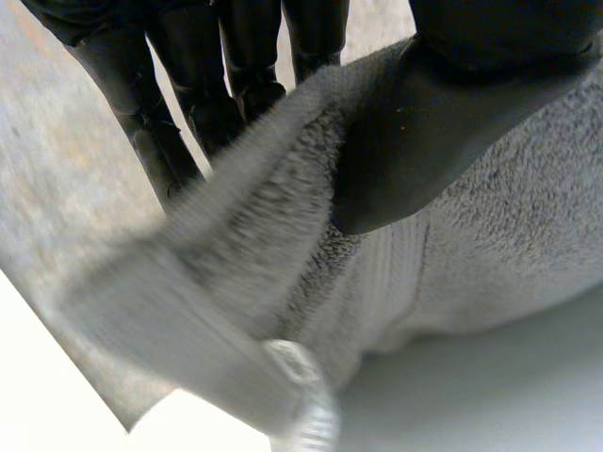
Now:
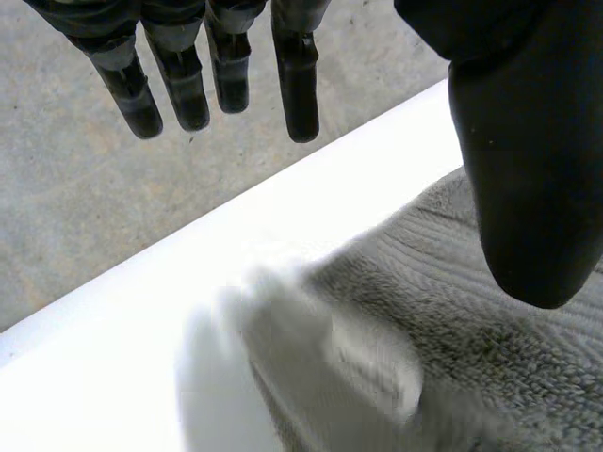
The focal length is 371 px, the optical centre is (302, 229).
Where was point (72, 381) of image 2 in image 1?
out of view
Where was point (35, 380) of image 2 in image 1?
out of view
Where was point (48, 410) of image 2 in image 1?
out of view
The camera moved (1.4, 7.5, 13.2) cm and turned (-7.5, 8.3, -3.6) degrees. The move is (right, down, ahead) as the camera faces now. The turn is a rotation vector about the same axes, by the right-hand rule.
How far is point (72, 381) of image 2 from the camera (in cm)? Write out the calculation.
Match in image 1: out of view, so can't triangulate
Estimated depth ≈ 24.3 cm
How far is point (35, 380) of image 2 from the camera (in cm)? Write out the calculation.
Match in image 1: out of view, so can't triangulate
Estimated depth ≈ 27.1 cm
